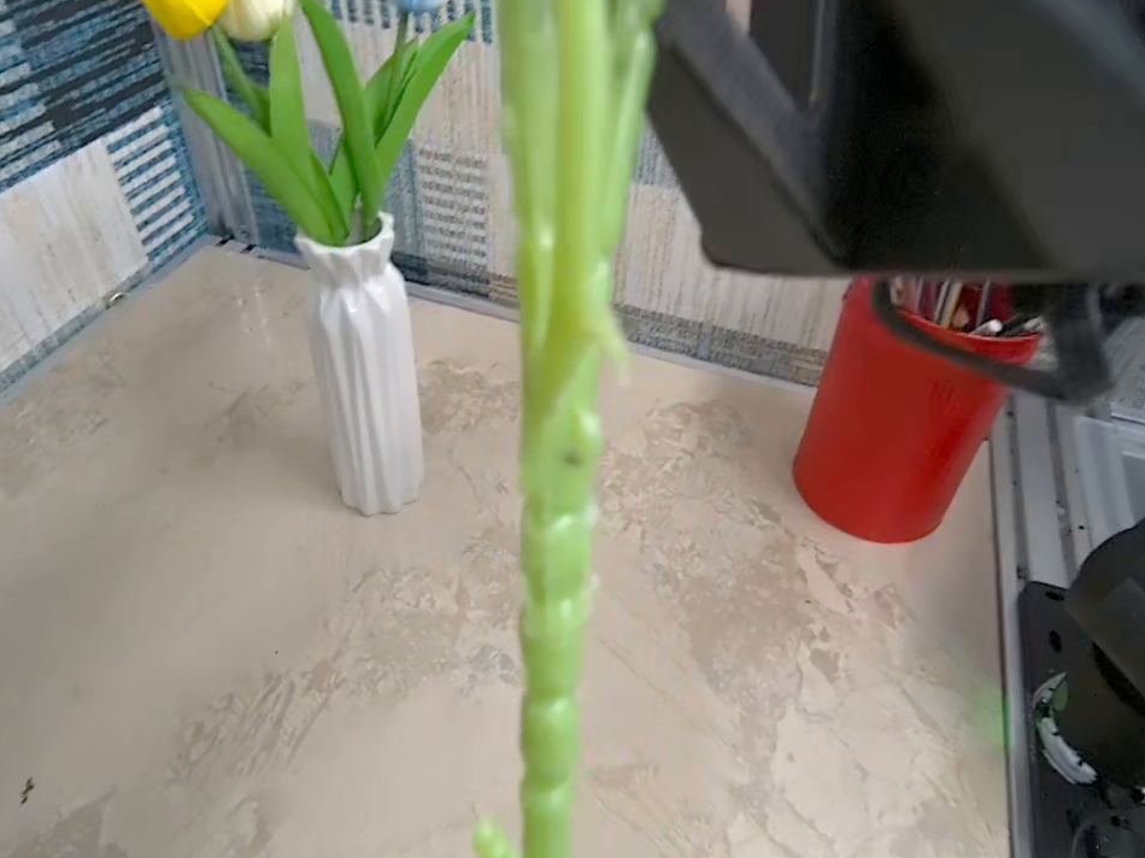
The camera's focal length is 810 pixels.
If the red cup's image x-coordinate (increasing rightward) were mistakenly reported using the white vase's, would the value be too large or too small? Too small
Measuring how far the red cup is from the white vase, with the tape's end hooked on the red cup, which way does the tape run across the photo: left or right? Left
